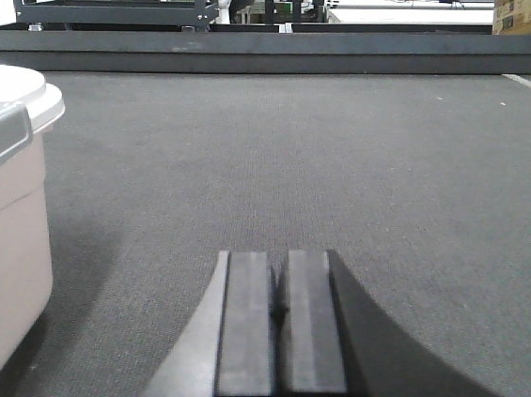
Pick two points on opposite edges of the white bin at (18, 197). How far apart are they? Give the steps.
Actual size ≈ 16.8 cm
Edge pixels: (18, 68), (18, 343)
Size in pixels = 343 − 68 = 275 px
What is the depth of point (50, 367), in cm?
27.3
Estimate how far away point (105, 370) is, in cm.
26.7
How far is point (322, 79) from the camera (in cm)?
90.2
